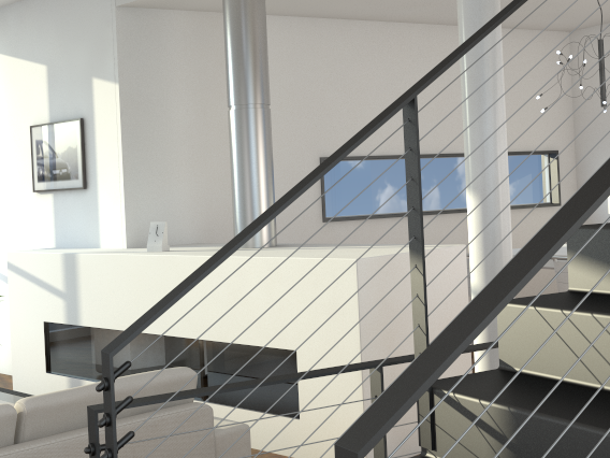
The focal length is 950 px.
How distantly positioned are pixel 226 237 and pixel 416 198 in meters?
3.55

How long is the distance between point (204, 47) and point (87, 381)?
2.00m

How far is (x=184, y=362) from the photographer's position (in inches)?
180

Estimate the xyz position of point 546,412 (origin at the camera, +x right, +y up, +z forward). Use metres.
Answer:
(0.47, -0.36, 1.88)

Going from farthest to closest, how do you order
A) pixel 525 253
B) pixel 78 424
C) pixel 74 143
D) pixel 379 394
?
pixel 74 143 > pixel 78 424 > pixel 379 394 > pixel 525 253

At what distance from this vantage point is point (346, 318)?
12.5 ft

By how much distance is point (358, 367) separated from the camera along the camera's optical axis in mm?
2222

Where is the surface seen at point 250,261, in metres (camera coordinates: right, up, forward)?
(-0.24, -0.14, 4.17)

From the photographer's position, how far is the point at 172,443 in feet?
9.91

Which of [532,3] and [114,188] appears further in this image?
[532,3]

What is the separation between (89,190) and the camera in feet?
18.3

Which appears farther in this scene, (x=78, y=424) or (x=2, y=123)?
(x=2, y=123)

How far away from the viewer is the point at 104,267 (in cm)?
496

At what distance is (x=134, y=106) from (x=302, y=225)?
1274 millimetres

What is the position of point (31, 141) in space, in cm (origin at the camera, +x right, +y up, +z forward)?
(-171, 55, 595)

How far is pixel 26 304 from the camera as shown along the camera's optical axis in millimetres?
5533

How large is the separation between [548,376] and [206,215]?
360 cm

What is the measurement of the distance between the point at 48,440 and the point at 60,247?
3.21 m

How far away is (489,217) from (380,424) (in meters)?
2.21

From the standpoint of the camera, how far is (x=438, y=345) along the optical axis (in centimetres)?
114

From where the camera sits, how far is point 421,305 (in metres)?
2.18

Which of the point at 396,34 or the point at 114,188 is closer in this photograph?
the point at 114,188

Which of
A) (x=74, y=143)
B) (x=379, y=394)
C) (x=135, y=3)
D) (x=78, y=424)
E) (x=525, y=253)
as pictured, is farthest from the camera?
(x=74, y=143)
